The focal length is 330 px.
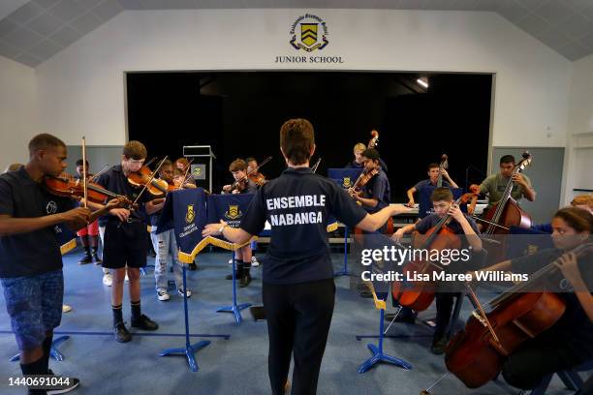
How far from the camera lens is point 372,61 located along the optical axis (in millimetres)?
6543

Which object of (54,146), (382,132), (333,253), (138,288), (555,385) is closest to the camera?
(54,146)

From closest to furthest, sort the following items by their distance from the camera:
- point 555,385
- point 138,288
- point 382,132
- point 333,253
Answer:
1. point 555,385
2. point 138,288
3. point 333,253
4. point 382,132

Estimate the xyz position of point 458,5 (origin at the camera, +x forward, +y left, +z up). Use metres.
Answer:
(6.31, -3.13, 3.70)

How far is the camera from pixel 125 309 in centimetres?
359

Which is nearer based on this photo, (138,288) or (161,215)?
(161,215)

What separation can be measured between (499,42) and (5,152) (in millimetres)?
9578

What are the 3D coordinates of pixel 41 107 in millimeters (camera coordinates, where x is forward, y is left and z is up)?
(6691, 5214, 1830)

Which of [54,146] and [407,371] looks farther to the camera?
[407,371]

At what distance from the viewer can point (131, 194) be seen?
111 inches

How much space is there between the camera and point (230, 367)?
2559 mm

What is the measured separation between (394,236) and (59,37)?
23.7ft

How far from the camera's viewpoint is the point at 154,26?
6.50 metres

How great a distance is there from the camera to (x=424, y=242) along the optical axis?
2.63m

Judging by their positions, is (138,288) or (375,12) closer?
(138,288)

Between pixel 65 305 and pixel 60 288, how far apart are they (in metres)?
2.05

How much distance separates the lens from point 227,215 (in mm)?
3139

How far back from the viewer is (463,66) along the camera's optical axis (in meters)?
6.54

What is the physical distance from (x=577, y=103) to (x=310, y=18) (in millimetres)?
5497

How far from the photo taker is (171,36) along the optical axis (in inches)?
256

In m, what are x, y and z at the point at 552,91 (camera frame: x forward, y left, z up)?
(6.60, -5.16, 2.14)

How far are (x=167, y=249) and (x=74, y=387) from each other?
1703mm

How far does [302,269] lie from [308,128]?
64 cm
